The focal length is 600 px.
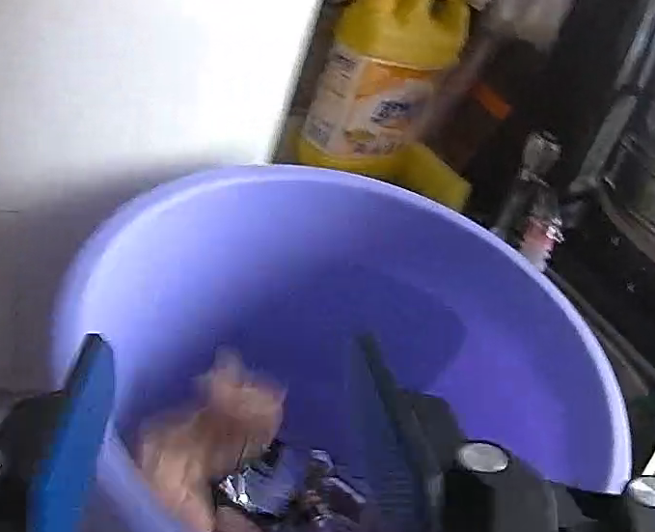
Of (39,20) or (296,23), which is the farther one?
(296,23)

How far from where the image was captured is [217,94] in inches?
9.26

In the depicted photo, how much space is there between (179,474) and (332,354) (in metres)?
0.112

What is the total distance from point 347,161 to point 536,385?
374mm

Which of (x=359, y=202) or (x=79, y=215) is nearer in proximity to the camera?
(x=79, y=215)

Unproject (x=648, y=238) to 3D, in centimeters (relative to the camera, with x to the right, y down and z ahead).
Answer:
(32.9, -1.8, 54.2)

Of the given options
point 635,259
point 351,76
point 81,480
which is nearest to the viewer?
point 81,480

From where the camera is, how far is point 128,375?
22.0cm

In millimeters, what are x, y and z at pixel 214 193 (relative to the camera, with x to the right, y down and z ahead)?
(-43, -27, 222)

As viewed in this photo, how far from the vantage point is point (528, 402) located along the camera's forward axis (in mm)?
236

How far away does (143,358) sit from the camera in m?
0.228

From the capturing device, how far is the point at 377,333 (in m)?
0.289

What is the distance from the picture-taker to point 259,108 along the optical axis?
0.859ft

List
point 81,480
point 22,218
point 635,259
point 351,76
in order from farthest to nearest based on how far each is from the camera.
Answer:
point 635,259, point 351,76, point 22,218, point 81,480

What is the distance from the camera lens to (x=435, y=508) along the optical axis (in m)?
0.079

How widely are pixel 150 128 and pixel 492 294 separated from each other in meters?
0.160

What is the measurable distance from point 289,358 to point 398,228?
89mm

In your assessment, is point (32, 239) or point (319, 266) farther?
point (319, 266)

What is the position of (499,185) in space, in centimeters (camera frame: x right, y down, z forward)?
(21.0, -9.2, 69.5)

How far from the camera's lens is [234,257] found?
24.9 centimetres

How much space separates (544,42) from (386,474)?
631 mm

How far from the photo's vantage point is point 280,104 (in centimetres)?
27.8

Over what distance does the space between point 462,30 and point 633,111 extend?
0.252 metres
